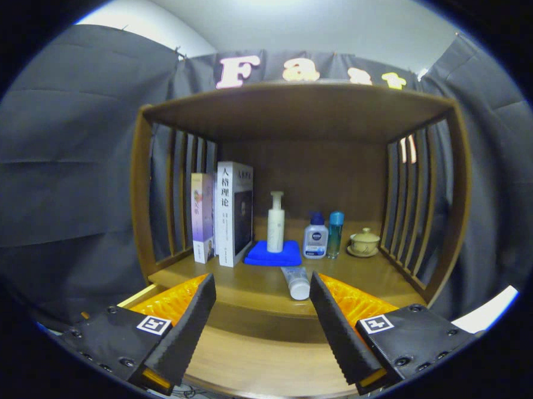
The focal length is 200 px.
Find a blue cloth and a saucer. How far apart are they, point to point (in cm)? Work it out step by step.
Blue cloth: pixel (259, 256), depth ~ 45.6 cm
Saucer: pixel (350, 250), depth ~ 49.3 cm
Offset in the image plane ~ 24.8 cm
Depth offset = 49.3 - 45.6 = 3.7 cm
Straight-line distance = sqrt(offset in the image plane**2 + depth offset**2) = sqrt(24.8**2 + 3.7**2) = 25.1 cm
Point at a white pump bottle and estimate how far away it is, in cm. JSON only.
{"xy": [275, 221], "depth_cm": 49.8}
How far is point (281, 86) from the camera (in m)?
0.24
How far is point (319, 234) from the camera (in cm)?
46.7
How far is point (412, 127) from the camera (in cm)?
32.1
